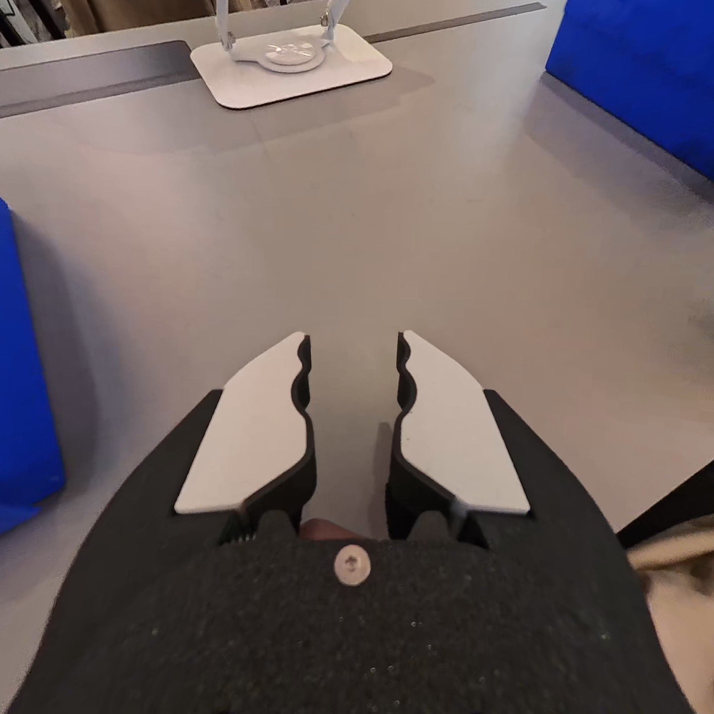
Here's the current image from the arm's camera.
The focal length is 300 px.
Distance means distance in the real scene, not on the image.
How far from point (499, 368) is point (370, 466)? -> 107 mm
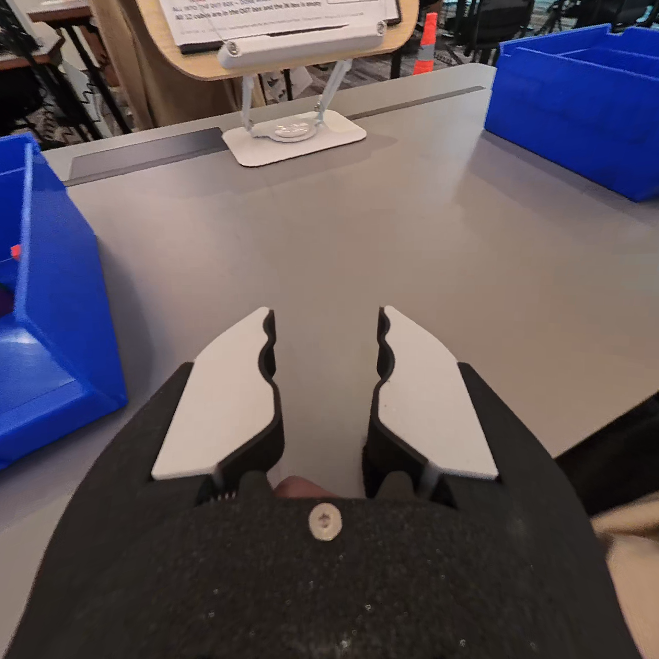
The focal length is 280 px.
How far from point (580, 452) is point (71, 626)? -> 402 mm
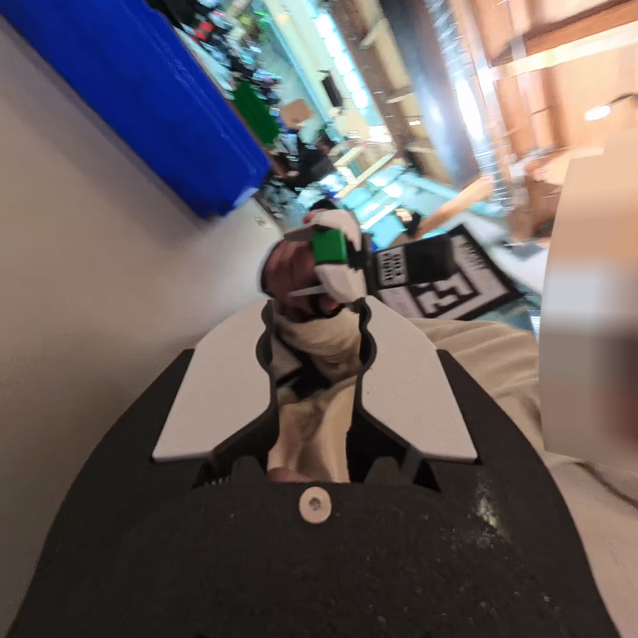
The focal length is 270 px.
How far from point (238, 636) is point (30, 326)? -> 187 mm
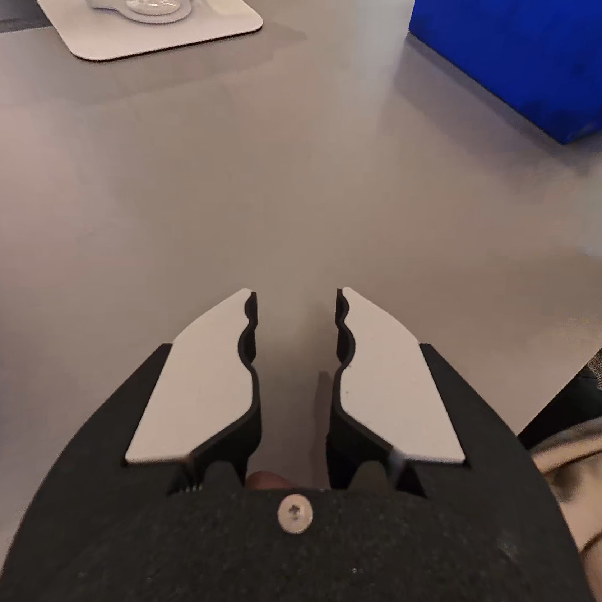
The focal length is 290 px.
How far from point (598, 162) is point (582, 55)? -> 104 mm
